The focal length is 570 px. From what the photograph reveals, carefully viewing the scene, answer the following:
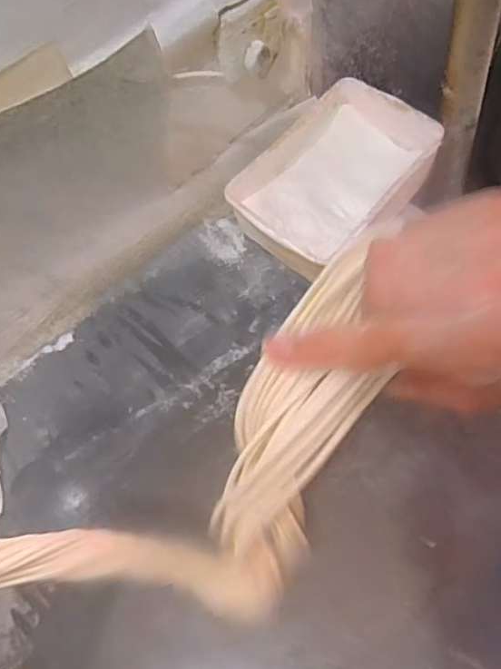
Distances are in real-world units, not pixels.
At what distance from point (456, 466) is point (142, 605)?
14.85 inches

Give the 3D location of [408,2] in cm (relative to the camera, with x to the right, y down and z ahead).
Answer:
(25.0, -52.4, 87.3)

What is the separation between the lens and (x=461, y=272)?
0.732ft

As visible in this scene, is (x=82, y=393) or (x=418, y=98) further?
(x=418, y=98)

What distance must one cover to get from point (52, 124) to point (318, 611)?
544mm

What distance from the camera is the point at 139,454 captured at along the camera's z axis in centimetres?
70.2

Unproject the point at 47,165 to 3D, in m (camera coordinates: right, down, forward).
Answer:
(-0.199, -0.167, 0.565)

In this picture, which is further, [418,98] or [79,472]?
[418,98]

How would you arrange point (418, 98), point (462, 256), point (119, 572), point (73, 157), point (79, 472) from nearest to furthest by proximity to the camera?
point (462, 256), point (119, 572), point (73, 157), point (79, 472), point (418, 98)

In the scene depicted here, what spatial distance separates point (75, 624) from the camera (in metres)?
0.618

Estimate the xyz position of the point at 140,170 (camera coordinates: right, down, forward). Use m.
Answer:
(-0.128, -0.192, 0.666)

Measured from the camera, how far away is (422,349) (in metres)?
0.218

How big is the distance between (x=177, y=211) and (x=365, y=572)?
52.1 centimetres

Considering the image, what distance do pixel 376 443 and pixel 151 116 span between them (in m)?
0.430

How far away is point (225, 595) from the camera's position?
1.527 feet

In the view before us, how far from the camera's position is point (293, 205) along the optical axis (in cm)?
81.8

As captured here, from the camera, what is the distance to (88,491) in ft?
2.251

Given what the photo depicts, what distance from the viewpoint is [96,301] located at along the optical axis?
77.7 centimetres

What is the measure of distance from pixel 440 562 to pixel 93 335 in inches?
19.88

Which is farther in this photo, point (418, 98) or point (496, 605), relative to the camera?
point (418, 98)

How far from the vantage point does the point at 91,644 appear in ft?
2.001

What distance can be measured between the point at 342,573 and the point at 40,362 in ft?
1.491

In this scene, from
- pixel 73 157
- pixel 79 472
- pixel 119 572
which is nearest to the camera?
pixel 119 572
